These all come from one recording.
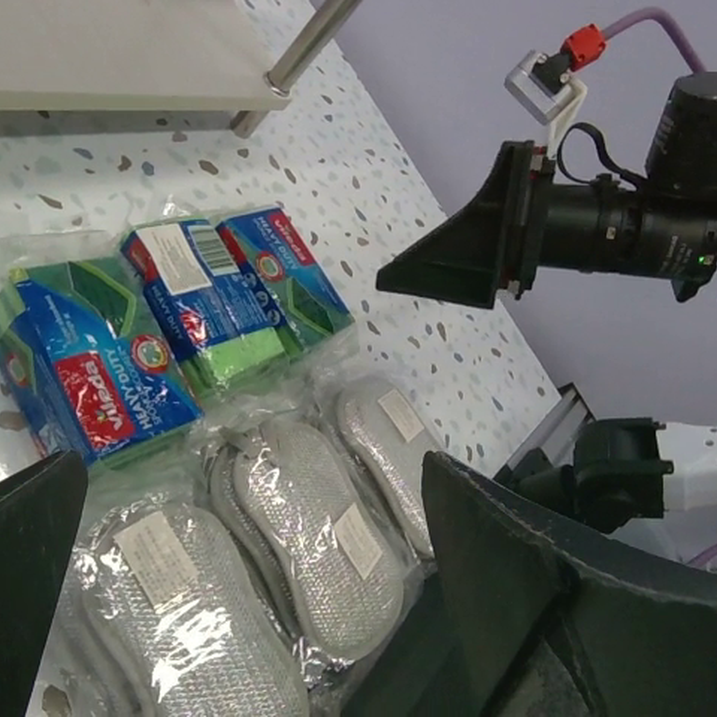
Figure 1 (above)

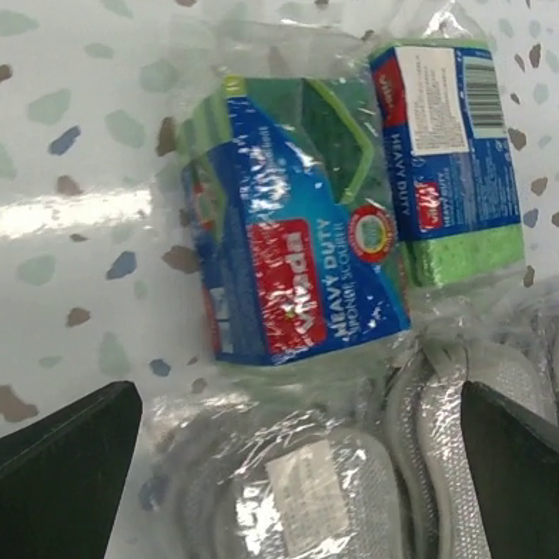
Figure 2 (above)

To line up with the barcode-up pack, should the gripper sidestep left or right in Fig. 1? left
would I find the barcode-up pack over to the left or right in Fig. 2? right
